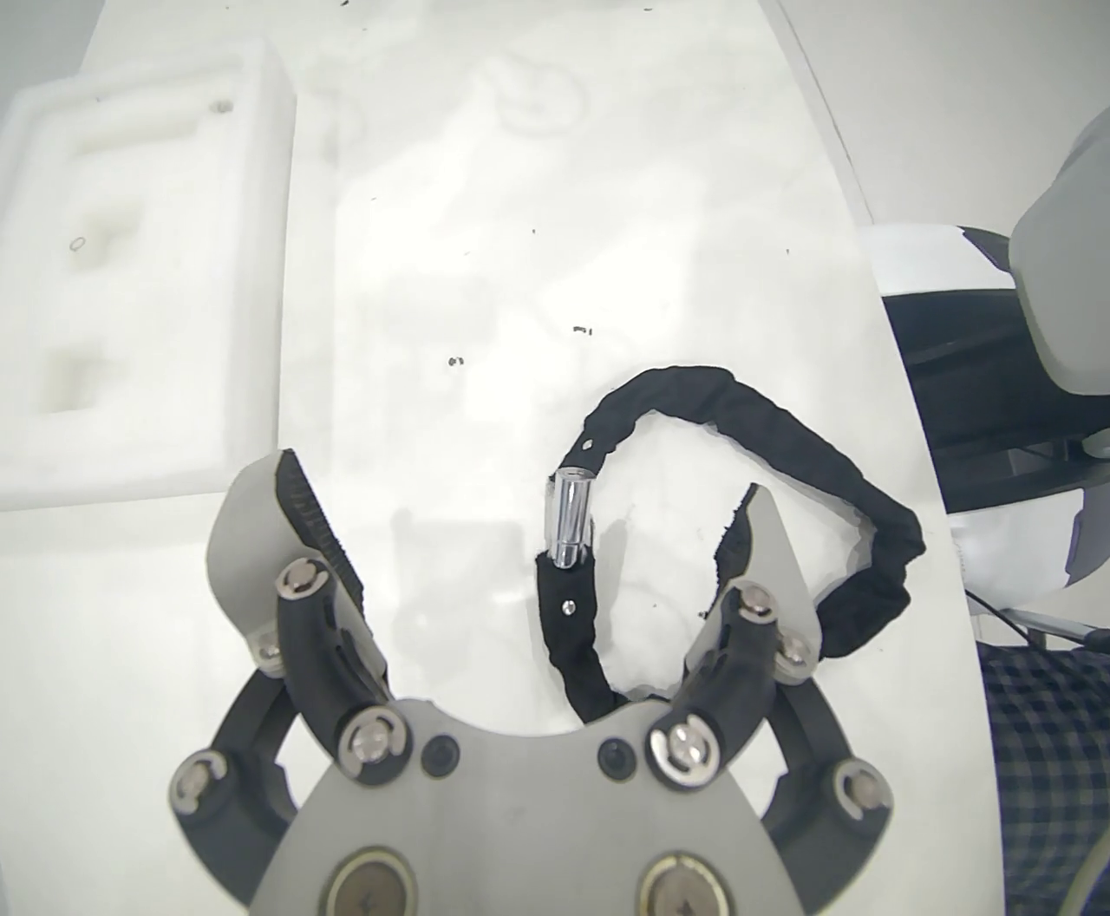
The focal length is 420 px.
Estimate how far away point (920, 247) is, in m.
0.598
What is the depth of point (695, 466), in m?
0.242
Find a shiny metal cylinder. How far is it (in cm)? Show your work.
Pixel: (568, 500)
Opposite edges: (565, 568), (573, 467)
Span in the image = sqrt((573 - 565)^2 + (568 - 467)^2) = 101 px
True span: about 5.0 cm
Distance from the camera = focal length * true span / span in the image = 420 * 5.0 / 101 = 20.8 cm
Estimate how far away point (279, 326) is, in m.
0.254
